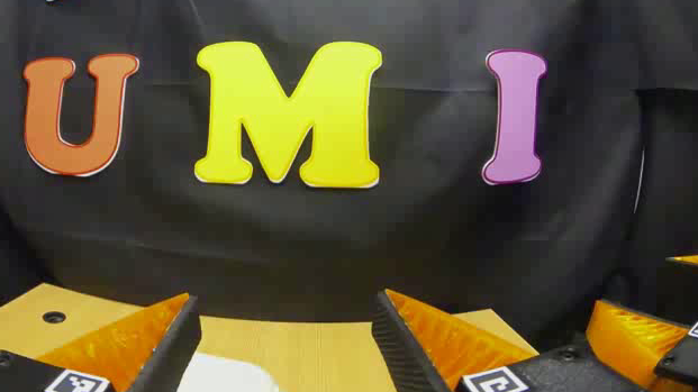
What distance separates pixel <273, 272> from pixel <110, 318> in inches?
14.1 in.
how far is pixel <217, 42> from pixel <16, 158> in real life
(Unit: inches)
21.6 in.
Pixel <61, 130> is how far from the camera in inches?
21.2 in.
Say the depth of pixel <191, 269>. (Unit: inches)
25.3 in.
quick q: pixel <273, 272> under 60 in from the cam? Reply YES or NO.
YES.
